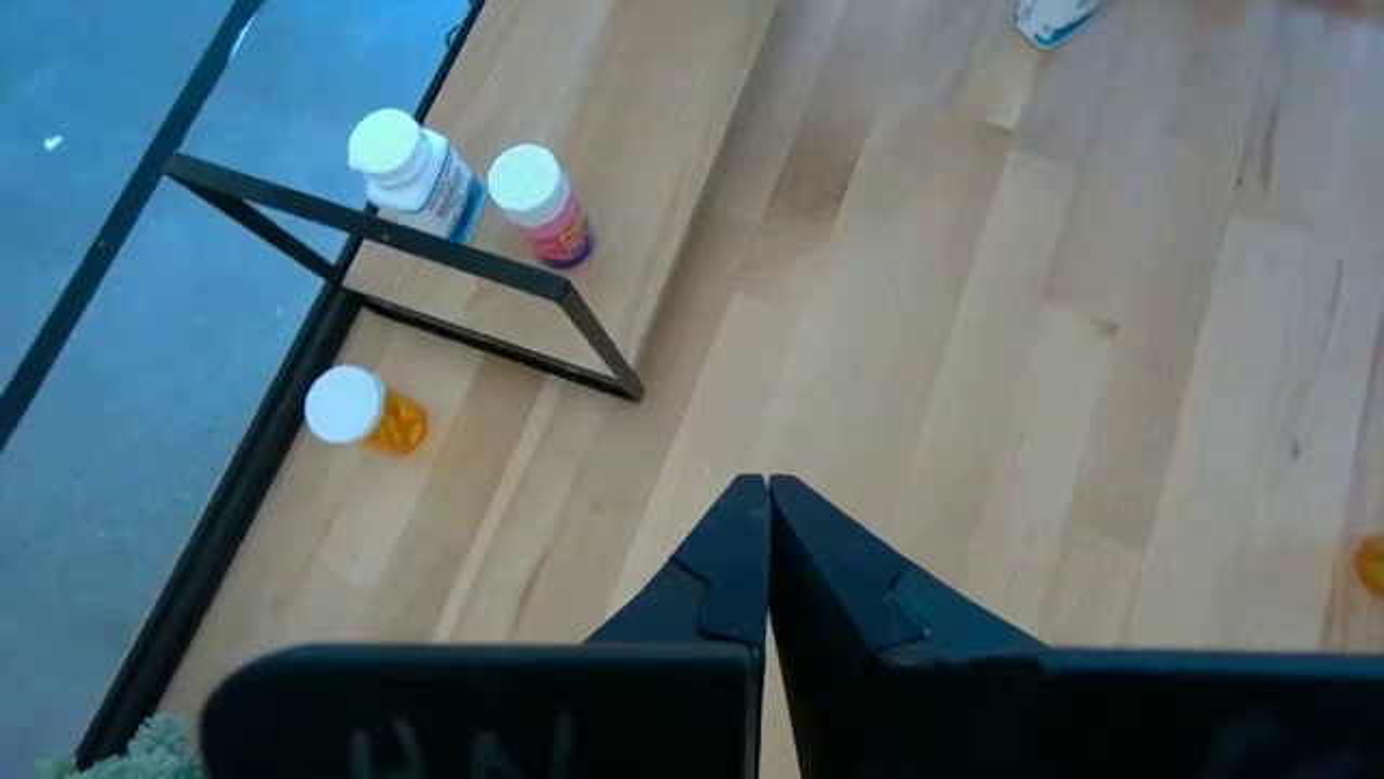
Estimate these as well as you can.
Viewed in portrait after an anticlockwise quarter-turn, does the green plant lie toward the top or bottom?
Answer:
bottom
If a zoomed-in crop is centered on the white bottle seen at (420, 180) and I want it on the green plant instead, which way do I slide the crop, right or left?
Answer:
left
